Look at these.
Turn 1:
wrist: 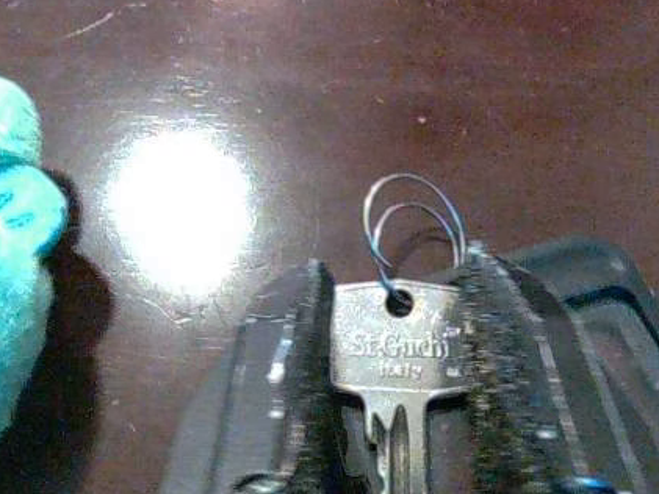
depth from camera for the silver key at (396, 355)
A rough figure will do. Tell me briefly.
Estimated at 104 millimetres.

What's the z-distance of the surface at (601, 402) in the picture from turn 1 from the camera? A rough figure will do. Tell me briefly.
75 millimetres, roughly.

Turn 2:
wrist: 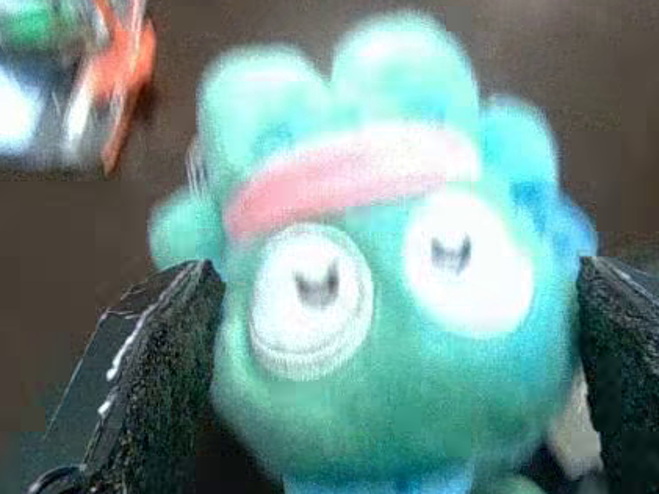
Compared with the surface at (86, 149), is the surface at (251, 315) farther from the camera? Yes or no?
No

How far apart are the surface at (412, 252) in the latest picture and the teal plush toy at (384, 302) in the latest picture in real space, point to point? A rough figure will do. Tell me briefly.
Approximately 9 millimetres.

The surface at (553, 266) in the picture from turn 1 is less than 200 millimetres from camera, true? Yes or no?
Yes

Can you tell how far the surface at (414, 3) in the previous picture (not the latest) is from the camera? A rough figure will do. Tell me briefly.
About 156 millimetres.

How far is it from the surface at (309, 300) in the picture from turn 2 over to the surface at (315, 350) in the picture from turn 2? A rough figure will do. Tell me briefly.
My estimate is 8 millimetres.

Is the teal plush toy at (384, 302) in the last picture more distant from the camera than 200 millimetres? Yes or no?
No

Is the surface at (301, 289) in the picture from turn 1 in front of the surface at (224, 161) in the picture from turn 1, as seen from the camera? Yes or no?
Yes

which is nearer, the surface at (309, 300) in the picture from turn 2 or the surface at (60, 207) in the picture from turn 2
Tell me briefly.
The surface at (309, 300) in the picture from turn 2, by the look of it.

